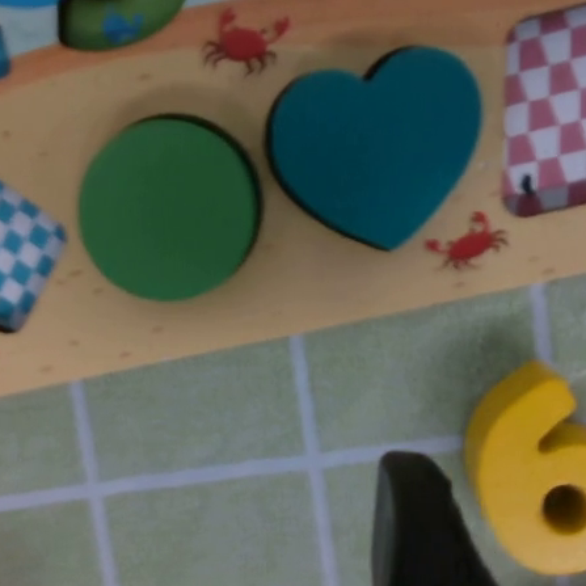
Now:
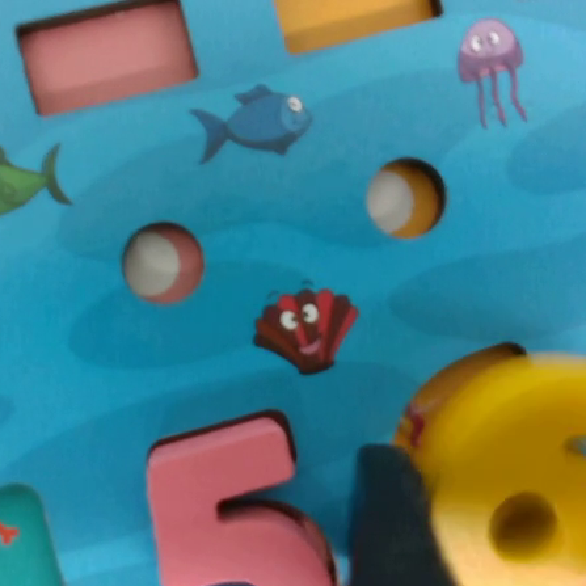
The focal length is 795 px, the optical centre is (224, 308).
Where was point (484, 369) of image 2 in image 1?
out of view
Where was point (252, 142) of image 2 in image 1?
out of view
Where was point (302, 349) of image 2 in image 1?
out of view
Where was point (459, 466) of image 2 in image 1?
out of view
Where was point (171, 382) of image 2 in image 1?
out of view
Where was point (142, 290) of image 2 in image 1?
out of view
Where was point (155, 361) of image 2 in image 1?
out of view
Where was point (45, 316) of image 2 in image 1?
out of view
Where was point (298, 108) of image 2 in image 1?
out of view
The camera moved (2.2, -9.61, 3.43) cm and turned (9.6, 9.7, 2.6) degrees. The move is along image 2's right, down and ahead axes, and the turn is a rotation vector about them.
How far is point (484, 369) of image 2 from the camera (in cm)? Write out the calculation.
In image 1: out of view, so can't triangulate
Estimated depth ≈ 12.2 cm
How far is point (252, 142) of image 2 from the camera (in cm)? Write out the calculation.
In image 1: out of view, so can't triangulate
Estimated depth ≈ 12.0 cm
